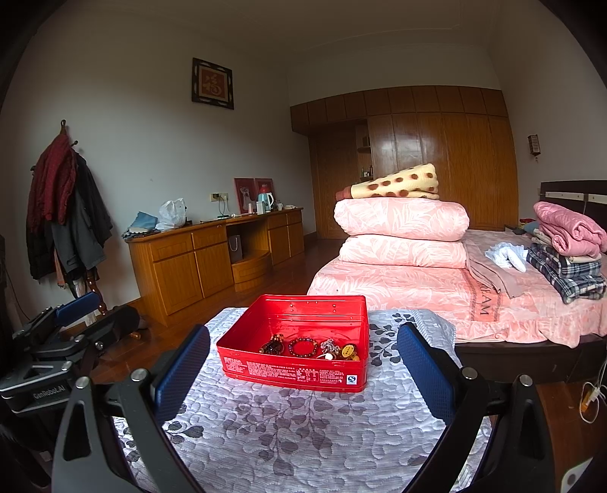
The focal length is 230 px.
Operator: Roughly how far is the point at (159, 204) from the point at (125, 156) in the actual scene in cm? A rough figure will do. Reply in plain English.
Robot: The vector from the point at (159, 204) to the point at (125, 156) has a length of 60 centimetres.
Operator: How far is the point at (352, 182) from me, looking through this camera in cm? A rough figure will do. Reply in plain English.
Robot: From the viewpoint of this photo, the point at (352, 182) is 398 centimetres away.
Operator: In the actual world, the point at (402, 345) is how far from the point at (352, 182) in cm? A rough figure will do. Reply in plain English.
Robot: Measured in 3D, the distance from the point at (402, 345) to the point at (352, 182) is 420 centimetres.
